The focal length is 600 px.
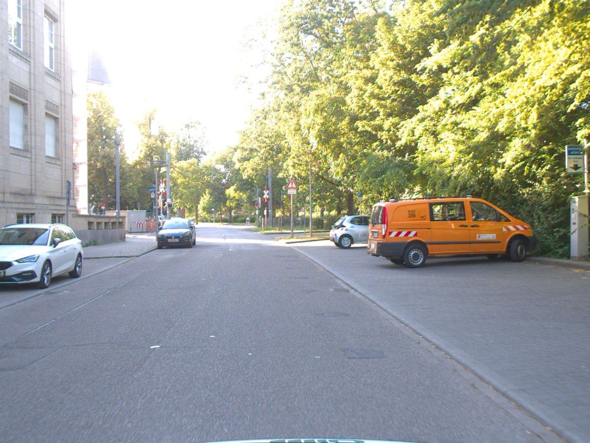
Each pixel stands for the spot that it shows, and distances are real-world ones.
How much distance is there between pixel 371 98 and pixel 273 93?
17793 millimetres

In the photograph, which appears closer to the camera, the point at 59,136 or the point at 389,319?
the point at 389,319

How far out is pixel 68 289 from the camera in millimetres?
14037

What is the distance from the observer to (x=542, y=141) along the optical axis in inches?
750

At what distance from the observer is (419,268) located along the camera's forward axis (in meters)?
16.8

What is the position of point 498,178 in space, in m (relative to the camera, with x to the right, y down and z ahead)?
(6.31, -1.26, 18.53)

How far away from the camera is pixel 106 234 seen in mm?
33274

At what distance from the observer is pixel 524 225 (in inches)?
690

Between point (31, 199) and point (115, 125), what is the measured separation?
53976mm

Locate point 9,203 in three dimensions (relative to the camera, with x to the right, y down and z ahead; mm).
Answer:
(-10395, -634, 21534)

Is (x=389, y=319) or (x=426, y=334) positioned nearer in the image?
(x=426, y=334)

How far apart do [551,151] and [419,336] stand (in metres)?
13.1

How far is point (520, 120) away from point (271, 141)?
93.9ft

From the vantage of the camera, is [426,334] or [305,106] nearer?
[426,334]

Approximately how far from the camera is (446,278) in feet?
47.2

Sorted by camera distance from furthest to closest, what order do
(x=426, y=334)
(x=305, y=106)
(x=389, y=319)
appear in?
(x=305, y=106) → (x=389, y=319) → (x=426, y=334)

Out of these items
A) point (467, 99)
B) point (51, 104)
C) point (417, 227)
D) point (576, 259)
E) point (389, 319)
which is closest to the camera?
point (389, 319)

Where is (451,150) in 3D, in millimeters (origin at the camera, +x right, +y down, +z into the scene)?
(5292, -2279, 20173)

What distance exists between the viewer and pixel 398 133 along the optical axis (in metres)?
25.5

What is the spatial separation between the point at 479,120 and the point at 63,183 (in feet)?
60.4

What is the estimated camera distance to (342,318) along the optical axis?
30.7 feet

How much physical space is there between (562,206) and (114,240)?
995 inches

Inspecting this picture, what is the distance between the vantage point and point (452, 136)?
20540 mm
